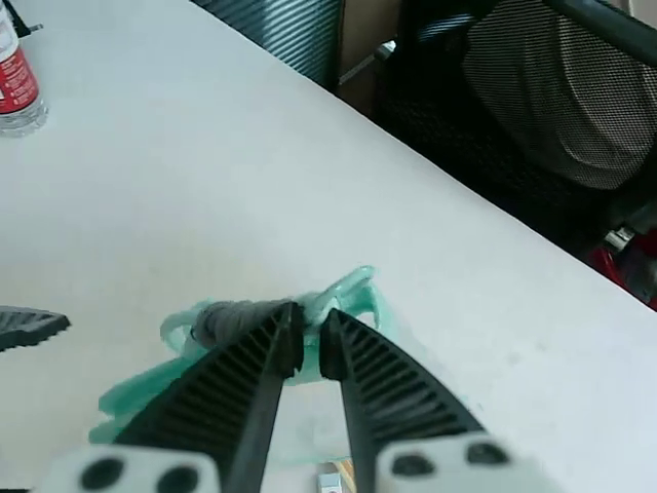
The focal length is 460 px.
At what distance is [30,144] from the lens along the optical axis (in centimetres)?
45.8

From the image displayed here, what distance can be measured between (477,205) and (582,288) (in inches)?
5.34

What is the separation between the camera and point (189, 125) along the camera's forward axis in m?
0.503

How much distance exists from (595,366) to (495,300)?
0.358 ft

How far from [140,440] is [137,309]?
33.9 centimetres

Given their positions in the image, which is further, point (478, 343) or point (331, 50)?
point (331, 50)

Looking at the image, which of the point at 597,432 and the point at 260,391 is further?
the point at 597,432

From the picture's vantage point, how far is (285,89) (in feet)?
1.817

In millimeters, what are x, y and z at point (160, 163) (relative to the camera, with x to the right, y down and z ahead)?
(-180, -84, 472)

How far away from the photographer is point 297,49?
1.063 meters

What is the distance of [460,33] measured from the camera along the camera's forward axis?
704 mm

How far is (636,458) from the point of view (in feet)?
1.322

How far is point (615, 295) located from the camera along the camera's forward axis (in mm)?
483

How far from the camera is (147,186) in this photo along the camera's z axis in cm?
45.5

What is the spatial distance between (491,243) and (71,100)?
47.1 cm

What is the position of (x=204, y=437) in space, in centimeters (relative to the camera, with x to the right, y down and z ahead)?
(-2.4, 3.4, 8.3)

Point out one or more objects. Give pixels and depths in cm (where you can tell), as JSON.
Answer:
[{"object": "green see-through pouch", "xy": [354, 291]}, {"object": "white table", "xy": [155, 154], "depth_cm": 47.6}]
